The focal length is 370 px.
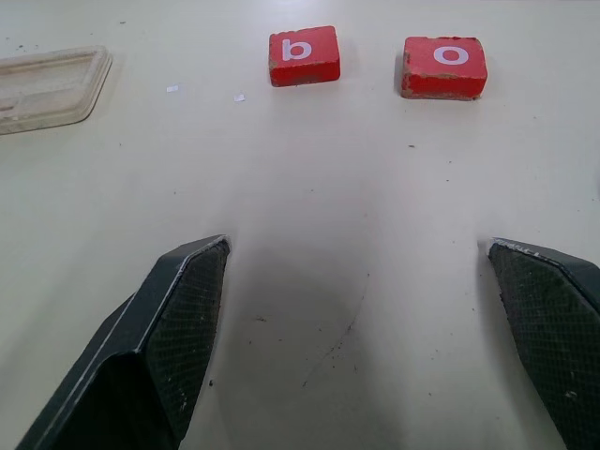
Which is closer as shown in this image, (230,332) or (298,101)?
(230,332)

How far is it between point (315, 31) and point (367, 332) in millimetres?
136

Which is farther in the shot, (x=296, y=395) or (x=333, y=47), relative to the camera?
(x=333, y=47)

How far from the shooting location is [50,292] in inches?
4.24

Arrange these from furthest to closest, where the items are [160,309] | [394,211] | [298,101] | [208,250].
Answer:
[298,101] > [394,211] > [208,250] > [160,309]

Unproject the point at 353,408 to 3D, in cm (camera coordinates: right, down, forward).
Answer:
(1.3, 4.3, 8.5)

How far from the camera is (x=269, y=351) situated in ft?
0.307

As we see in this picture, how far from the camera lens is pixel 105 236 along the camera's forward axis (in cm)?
11.9

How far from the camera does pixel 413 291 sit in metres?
0.101

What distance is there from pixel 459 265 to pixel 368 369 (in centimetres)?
4.0

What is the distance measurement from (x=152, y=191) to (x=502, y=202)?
11.6cm

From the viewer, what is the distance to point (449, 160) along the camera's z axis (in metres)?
0.127

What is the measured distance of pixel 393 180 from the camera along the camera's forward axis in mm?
124

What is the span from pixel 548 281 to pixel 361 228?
0.171 ft

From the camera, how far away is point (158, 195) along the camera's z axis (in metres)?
0.127

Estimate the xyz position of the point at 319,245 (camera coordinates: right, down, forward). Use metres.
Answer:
(0.007, 0.006, 0.111)

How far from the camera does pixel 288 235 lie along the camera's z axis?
114 millimetres

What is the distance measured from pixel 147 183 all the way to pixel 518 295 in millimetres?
118

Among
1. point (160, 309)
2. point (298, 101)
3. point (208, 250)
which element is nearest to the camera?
point (160, 309)

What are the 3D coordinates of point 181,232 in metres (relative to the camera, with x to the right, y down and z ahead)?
(-0.036, 0.003, 0.117)

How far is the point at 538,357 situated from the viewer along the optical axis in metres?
0.076

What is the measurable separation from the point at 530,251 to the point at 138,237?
10.9 cm

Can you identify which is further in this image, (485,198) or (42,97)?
(42,97)
